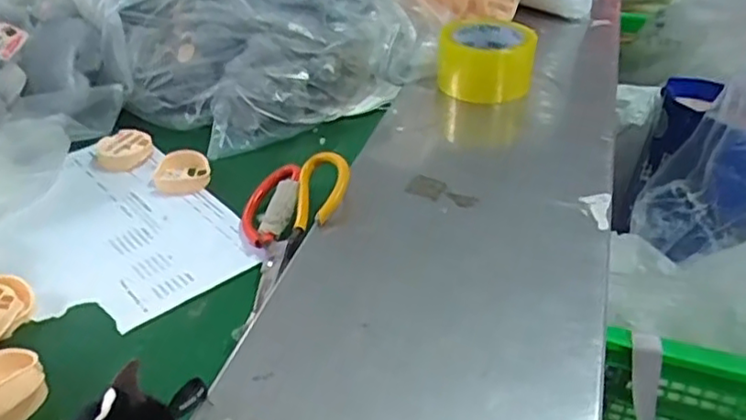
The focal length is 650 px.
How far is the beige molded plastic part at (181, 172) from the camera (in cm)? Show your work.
Opposite edges: (153, 172), (211, 172)
Actual size: about 5.8 cm
Apparent size = 211 - 153 = 58 px
Distance = focal length * actual size / apparent size = 650 * 5.8 / 58 = 65.0 cm
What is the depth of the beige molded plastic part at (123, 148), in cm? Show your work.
Opposite edges: (94, 150), (153, 150)
Actual size: about 6.3 cm
Apparent size = 153 - 94 = 59 px
Distance = focal length * actual size / apparent size = 650 * 6.3 / 59 = 69.4 cm
